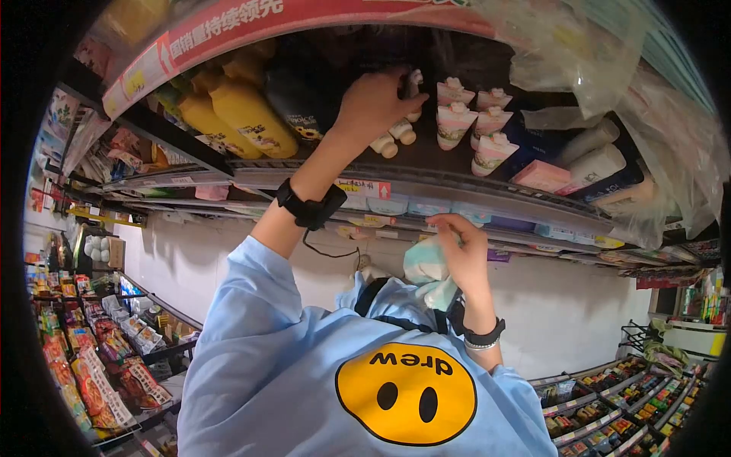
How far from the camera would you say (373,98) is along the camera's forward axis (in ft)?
0.73

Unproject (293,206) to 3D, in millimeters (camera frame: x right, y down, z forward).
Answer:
(-99, -33, 251)

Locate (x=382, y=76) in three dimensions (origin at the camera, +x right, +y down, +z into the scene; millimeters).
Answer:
(1, -178, 219)

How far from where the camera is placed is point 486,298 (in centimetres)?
28.8

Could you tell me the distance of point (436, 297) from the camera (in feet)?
1.08

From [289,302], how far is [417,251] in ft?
0.59

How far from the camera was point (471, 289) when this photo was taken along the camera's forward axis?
0.28m

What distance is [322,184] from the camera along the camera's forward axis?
0.26 metres

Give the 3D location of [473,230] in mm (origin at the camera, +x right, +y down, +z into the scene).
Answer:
(117, -6, 282)

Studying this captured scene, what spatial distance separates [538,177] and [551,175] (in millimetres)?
21

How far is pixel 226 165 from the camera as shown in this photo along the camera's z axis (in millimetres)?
376

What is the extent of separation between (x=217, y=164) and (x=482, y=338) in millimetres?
564

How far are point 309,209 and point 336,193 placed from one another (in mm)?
54

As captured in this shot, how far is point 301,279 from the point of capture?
1.69 metres

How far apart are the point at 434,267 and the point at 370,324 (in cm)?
14.7

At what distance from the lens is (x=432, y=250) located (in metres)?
0.30

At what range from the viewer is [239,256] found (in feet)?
0.84

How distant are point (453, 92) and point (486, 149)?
0.09 meters
